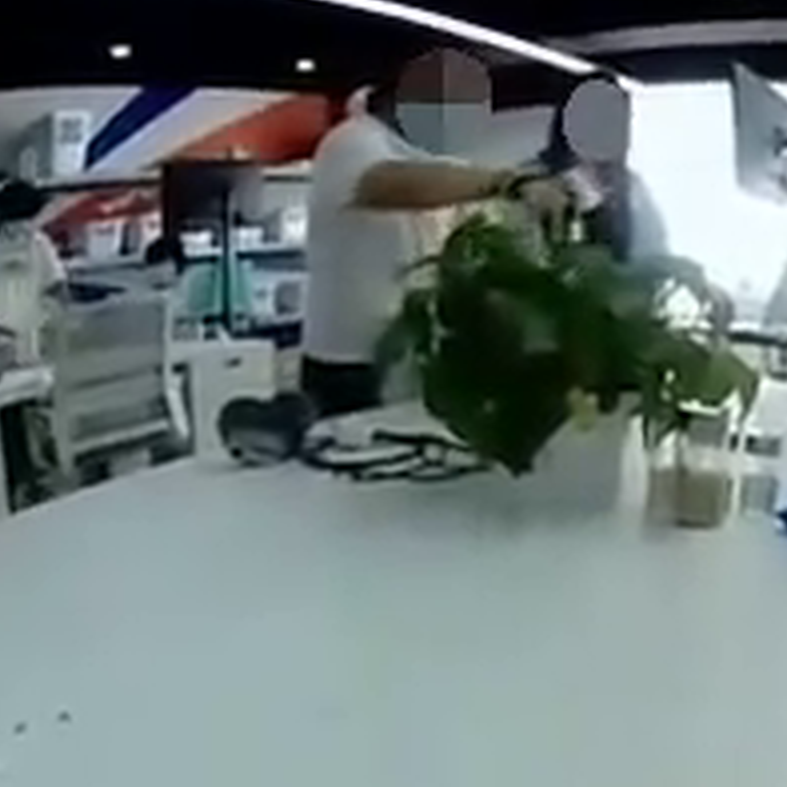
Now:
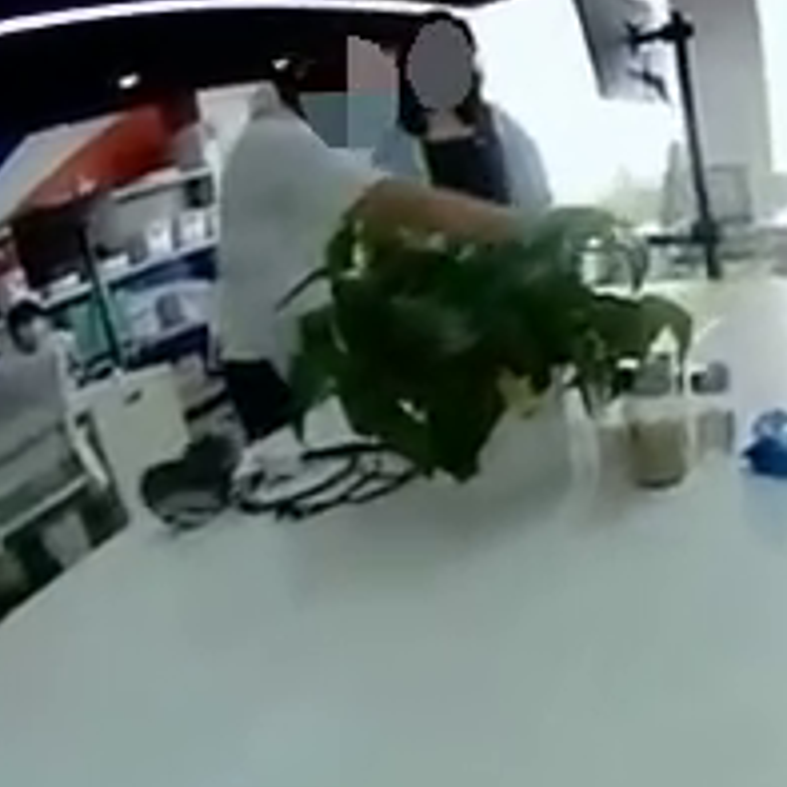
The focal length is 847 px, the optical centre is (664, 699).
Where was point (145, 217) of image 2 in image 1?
[286, 201]
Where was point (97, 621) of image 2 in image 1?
[139, 519]
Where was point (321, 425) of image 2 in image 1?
[400, 414]
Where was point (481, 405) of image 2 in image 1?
[547, 411]
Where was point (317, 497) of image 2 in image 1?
[379, 468]
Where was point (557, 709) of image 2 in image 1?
[538, 673]
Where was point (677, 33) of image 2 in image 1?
out of view
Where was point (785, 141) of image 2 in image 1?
out of view
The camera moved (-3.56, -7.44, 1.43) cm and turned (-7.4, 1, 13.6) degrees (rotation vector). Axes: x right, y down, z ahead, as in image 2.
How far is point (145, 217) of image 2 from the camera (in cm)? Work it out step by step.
In image 1: (286, 201)
Lens distortion: too large to triangulate
Estimated depth: about 414.0 cm
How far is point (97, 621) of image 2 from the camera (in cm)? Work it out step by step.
In image 1: (139, 519)
Lens distortion: too large to triangulate
Estimated depth: about 77.1 cm
